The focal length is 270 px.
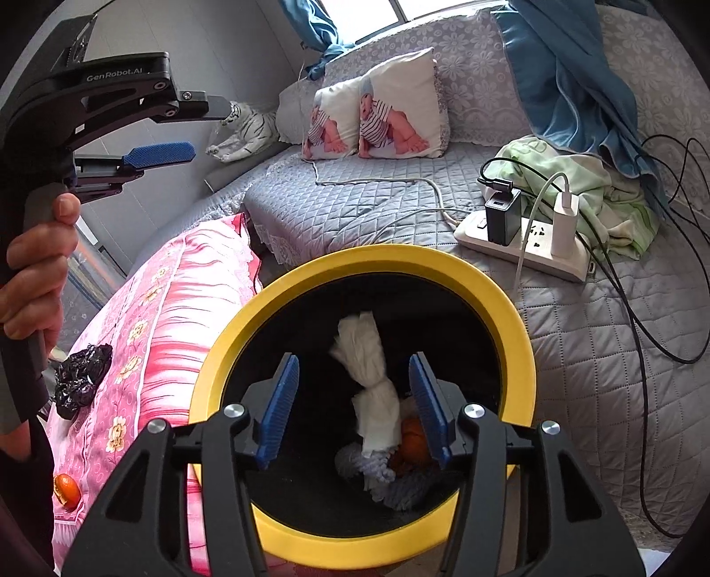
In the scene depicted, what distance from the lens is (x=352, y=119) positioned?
97.7cm

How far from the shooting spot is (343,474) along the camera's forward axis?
304 mm

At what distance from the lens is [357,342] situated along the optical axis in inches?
12.07

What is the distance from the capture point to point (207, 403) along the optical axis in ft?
0.659

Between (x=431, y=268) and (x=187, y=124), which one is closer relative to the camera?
(x=431, y=268)

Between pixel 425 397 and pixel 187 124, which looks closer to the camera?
pixel 425 397

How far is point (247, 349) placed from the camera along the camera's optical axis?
0.859 ft

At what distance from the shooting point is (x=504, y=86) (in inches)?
20.33

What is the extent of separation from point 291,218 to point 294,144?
4.967 feet

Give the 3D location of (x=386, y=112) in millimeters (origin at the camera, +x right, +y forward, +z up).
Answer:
(103, 752, 572)

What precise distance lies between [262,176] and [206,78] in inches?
54.80

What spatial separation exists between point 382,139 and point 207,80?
200.0 centimetres

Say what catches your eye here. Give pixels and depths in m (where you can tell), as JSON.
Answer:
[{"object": "pink bedding", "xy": [169, 320], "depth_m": 0.297}, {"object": "pale rag", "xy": [377, 471], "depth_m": 0.245}, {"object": "white tissue wad", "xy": [368, 377], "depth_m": 0.302}, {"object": "white power strip", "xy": [542, 254], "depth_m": 0.276}, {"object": "green cloth", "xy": [599, 187]}, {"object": "small orange fruit", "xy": [67, 488]}]

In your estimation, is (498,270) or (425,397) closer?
(425,397)

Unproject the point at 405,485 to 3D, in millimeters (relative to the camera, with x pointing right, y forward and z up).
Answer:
(66, 282, -255)

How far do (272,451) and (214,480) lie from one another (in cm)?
2.8

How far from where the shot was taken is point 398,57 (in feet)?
2.131

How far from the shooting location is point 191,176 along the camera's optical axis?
1.886 meters
